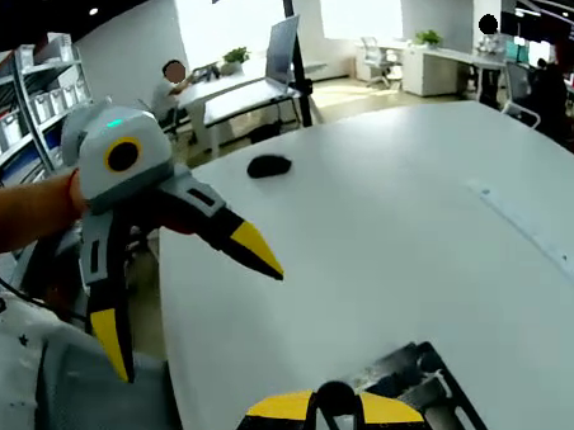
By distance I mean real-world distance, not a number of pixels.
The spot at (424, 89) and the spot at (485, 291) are 398 centimeters apart.
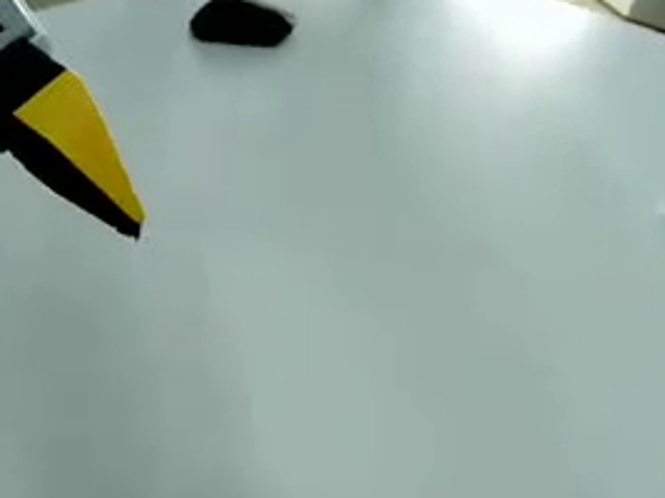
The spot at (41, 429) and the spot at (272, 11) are 41 centimeters apart.
